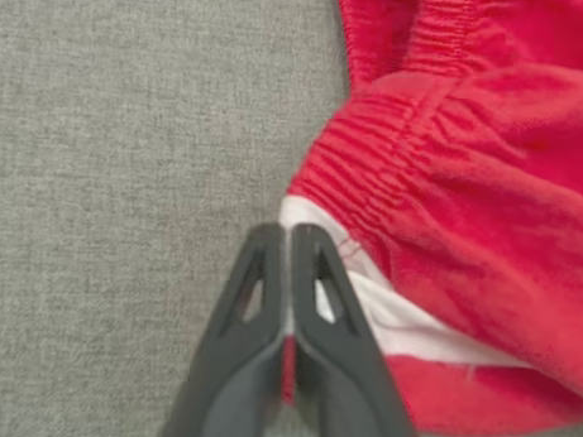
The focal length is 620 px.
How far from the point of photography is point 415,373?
13.8 centimetres

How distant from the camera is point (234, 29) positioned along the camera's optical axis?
196 mm

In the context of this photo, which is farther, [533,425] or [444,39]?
[444,39]

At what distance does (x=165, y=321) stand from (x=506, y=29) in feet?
0.450

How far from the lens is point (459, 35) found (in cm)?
18.8

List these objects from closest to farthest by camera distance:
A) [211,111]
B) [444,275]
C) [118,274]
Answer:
[444,275] < [118,274] < [211,111]

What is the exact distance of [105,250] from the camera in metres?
0.159

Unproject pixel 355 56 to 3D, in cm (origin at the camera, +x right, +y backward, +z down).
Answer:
(2.1, -19.7, -5.2)

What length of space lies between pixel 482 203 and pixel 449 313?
2.6 cm

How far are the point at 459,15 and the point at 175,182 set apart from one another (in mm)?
100

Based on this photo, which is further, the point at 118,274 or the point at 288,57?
the point at 288,57

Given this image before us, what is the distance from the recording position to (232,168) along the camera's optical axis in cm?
17.7

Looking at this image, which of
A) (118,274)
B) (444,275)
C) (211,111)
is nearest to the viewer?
(444,275)

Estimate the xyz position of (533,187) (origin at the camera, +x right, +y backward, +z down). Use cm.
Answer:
(5.3, -13.6, -0.7)

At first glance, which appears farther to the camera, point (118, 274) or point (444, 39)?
point (444, 39)

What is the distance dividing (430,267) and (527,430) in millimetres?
47

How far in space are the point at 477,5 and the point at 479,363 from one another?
113mm

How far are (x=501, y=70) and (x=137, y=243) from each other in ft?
0.347

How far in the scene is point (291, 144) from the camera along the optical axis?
185mm

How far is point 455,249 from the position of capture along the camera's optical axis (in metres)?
0.133

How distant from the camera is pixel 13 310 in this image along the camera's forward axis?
0.148 meters

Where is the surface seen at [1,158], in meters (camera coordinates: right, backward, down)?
(-0.077, -0.160, -0.016)

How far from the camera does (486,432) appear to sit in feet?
0.469
